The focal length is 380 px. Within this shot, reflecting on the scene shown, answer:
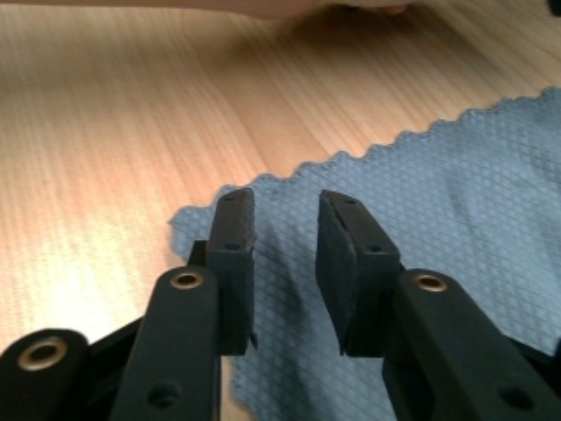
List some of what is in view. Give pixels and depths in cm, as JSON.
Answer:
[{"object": "cloth", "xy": [482, 218], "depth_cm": 12.6}]

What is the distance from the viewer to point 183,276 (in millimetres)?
68

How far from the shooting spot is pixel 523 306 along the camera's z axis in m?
0.112

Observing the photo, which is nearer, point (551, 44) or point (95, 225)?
point (95, 225)

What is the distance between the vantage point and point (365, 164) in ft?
0.436

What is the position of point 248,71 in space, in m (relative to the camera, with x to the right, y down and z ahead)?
(-0.013, -0.056, 0.152)

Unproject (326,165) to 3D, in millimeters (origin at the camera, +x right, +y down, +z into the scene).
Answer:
(16, -15, 131)

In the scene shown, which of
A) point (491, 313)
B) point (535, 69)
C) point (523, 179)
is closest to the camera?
point (491, 313)

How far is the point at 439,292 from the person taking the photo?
0.068 metres

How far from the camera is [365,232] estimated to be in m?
0.079

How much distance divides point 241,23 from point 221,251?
13.2 cm

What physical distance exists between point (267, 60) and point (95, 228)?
0.310ft

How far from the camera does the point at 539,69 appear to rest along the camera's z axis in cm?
16.5

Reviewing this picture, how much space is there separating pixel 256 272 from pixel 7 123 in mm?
106

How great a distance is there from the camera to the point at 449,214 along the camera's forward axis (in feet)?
0.413

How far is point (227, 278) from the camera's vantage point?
71mm

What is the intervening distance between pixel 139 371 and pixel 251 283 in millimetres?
33
